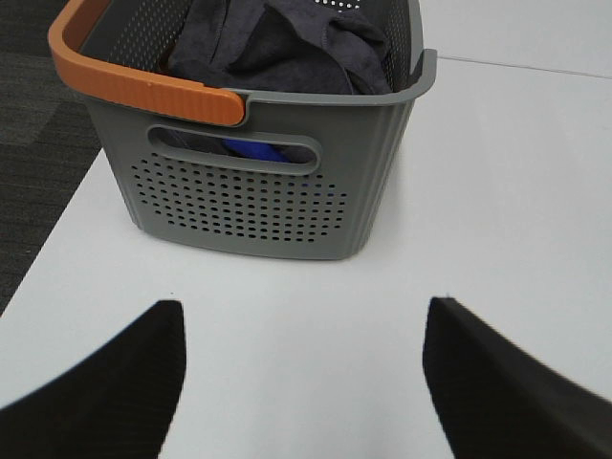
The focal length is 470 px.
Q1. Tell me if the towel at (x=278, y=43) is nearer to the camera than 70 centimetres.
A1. yes

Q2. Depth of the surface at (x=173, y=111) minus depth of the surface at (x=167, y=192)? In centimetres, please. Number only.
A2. -8.2

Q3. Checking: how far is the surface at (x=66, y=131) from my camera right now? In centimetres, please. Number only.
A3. 158.6

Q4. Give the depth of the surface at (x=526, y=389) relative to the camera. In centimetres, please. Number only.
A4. 7.7

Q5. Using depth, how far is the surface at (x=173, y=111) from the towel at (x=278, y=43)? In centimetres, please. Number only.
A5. 21.3

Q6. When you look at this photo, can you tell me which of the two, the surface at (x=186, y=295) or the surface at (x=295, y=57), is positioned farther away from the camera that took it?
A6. surface at (x=295, y=57)

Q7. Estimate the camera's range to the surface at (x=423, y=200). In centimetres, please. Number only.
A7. 50.3

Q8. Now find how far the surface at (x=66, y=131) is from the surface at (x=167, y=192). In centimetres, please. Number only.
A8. 140.8

